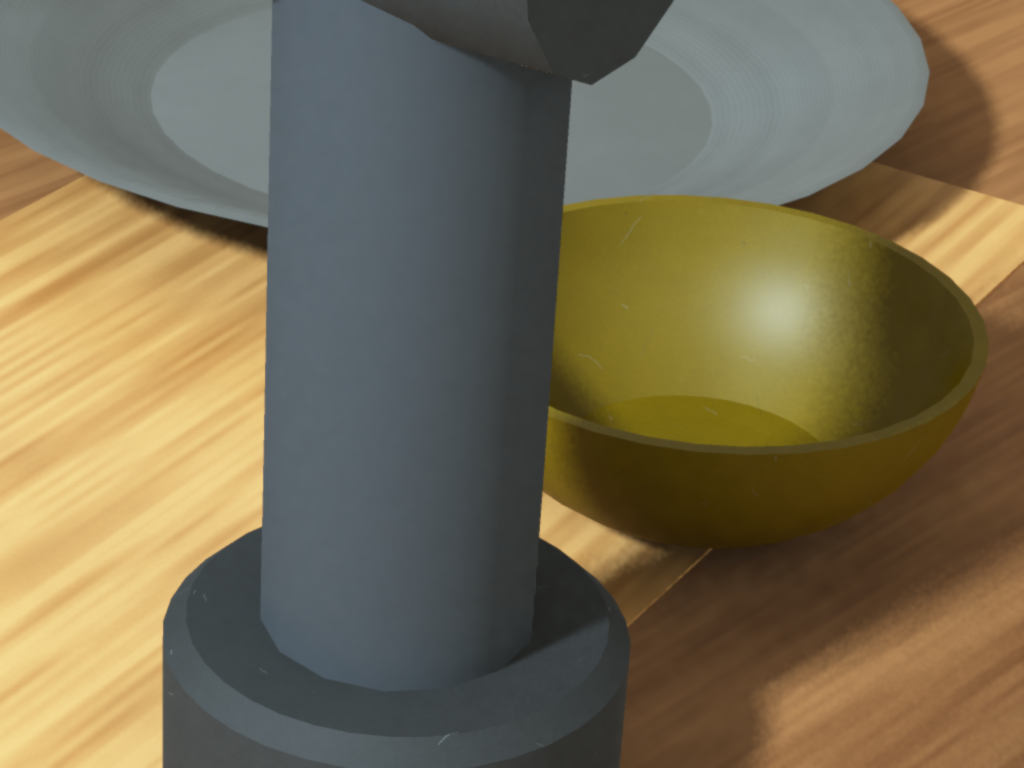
Question: Depth to point 94,33, please. Give it in cm.
Answer: Roughly 80.0 centimeters

Question: dist the bowl seen at 745,369 to point 94,33? Give it in cm.
Answer: Roughly 23.4 centimeters

Question: Tell me how far into the scene the bowl seen at 745,369 sits, measured from the camera. Give it in cm.
Answer: Roughly 65.8 centimeters

Question: Camera-to-point 481,648 range? Give it in cm.
Answer: Roughly 50.1 centimeters

Question: Which is more close to camera, point 96,89 or point 453,133?
Answer: Point 453,133

